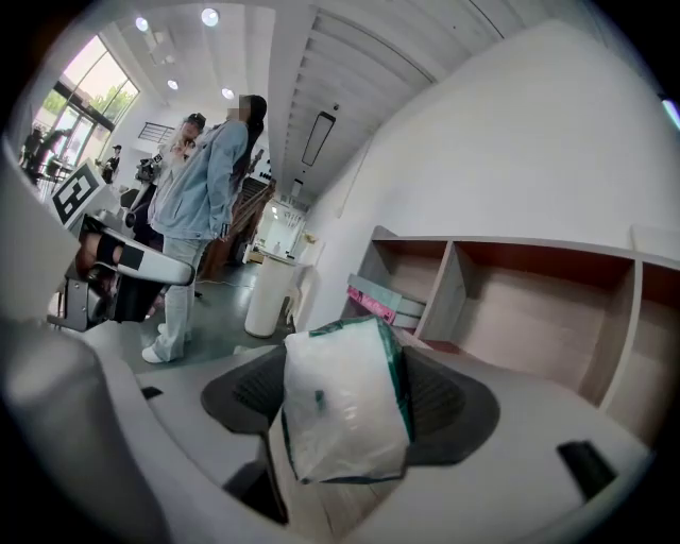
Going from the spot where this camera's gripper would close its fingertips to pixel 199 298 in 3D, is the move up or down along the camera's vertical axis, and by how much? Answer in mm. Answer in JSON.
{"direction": "down", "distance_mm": 254}

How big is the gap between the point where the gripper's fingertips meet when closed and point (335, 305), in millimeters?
854

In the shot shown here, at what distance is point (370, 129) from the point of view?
1.647 metres

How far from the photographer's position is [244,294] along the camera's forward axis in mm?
2029

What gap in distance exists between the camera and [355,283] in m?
0.481

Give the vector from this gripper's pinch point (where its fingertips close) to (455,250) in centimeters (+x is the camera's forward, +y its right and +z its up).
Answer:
(17.3, 23.0, 9.1)

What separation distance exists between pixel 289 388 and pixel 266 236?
17.838 feet

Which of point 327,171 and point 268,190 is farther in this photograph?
point 268,190

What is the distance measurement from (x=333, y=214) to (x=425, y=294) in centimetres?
159.1

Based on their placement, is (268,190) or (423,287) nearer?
(423,287)

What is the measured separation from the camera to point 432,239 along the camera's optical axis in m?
0.323

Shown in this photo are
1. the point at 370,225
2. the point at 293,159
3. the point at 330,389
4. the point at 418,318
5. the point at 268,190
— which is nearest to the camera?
the point at 330,389

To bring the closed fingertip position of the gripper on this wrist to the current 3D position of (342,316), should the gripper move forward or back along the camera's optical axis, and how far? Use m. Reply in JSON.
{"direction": "forward", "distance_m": 0.453}

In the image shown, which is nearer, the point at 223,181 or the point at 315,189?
the point at 223,181

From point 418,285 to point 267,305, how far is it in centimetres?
124.0

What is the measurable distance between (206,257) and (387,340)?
8.469ft

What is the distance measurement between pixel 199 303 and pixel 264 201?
125.87 inches

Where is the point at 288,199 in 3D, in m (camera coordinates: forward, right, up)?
(4.759, -1.728, 2.245)

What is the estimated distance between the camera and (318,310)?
1.163 m

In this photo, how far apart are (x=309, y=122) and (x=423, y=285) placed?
2670mm

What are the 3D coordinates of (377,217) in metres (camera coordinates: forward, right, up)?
(0.860, 0.196, 0.290)

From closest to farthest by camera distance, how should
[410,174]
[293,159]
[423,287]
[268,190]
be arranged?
[423,287] < [410,174] < [293,159] < [268,190]

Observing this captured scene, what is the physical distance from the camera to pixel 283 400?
7.5 centimetres

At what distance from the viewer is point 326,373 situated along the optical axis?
7.1 centimetres

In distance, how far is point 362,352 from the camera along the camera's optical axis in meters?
0.071

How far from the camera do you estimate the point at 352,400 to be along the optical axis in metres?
0.062

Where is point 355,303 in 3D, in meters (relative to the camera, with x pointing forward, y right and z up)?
(0.567, 0.046, -0.122)
